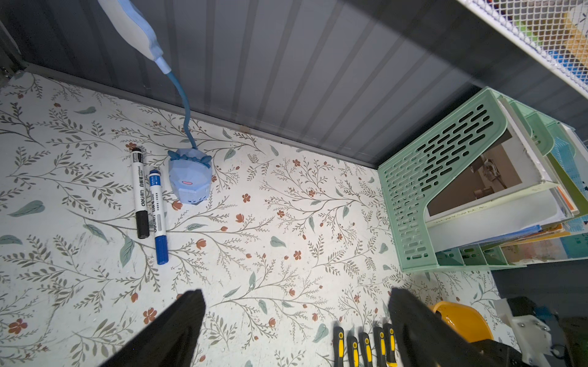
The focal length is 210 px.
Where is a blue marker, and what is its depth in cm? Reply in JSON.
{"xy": [154, 175], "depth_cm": 33.3}
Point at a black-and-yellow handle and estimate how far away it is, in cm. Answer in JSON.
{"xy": [389, 339], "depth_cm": 37.6}
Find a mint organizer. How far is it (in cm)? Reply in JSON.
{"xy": [425, 166], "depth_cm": 43.6}
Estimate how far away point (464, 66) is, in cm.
34.6
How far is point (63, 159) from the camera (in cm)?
30.8
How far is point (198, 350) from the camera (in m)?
0.280
